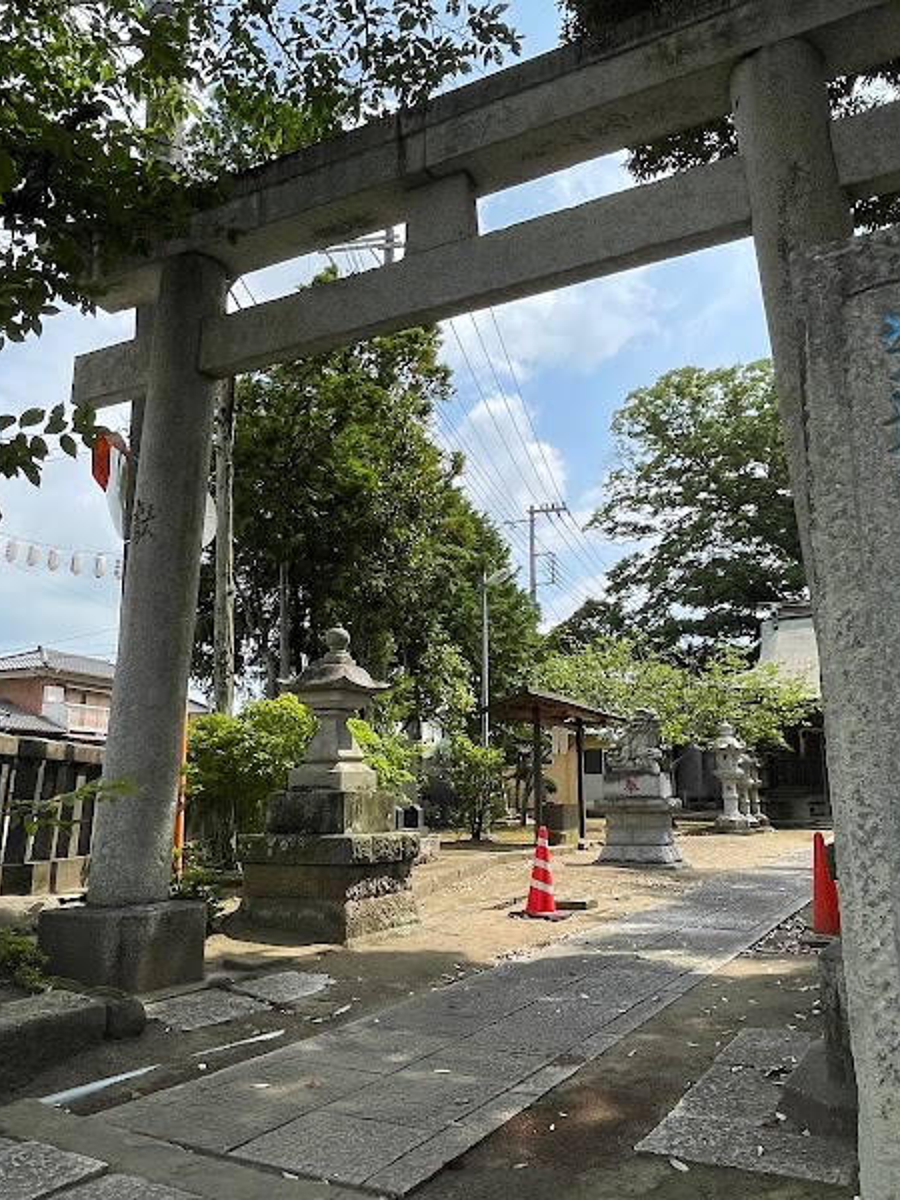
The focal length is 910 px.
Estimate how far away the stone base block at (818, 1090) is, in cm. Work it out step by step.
Endpoints: (822, 1039), (822, 1136)
Physical size ≈ 36.7 cm
Size in pixels = 1136 - 1039 = 97 px
Depth = focal length * physical size / size in pixels = 910 * 36.7 / 97 = 344.3 cm
